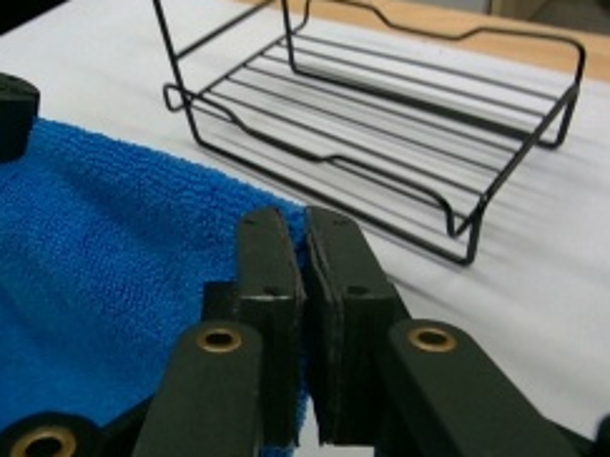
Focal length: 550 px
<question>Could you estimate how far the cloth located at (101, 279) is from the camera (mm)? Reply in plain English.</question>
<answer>Looking through the camera, the cloth located at (101, 279) is about 165 millimeters away.</answer>
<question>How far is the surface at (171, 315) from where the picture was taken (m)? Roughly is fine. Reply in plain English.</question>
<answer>In this image, the depth of the surface at (171, 315) is roughly 0.16 meters.</answer>
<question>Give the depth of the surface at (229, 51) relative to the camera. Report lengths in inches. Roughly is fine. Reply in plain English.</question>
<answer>The camera is separated from the surface at (229, 51) by 18 inches.</answer>
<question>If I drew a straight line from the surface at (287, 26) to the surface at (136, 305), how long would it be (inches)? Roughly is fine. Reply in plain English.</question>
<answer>Straight-line distance, the surface at (287, 26) to the surface at (136, 305): 11 inches.</answer>
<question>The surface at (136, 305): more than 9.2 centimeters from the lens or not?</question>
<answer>Yep.</answer>
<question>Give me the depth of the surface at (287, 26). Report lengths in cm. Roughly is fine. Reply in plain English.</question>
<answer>In this image, the depth of the surface at (287, 26) is roughly 39 centimeters.</answer>
